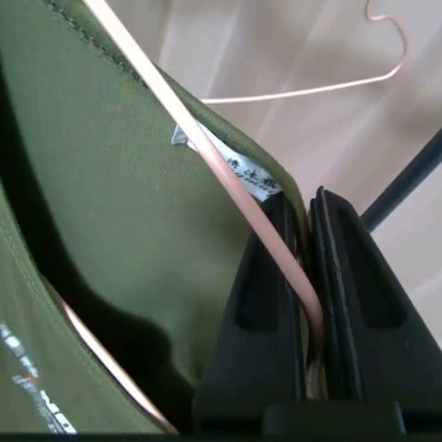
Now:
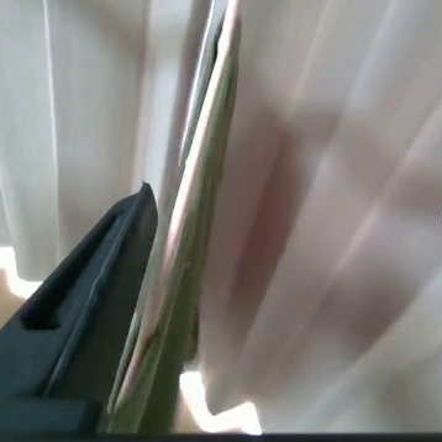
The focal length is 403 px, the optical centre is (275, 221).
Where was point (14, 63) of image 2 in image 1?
out of view
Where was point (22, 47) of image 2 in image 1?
out of view
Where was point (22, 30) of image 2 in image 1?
out of view
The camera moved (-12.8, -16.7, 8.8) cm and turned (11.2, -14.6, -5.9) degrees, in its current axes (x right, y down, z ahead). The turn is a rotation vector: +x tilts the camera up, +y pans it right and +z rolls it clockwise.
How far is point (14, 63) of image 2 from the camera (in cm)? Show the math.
Match in image 1: out of view, so can't triangulate
Depth by eye ≈ 45.3 cm
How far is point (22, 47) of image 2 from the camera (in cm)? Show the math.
Match in image 1: out of view, so can't triangulate
Depth by eye ≈ 43.3 cm
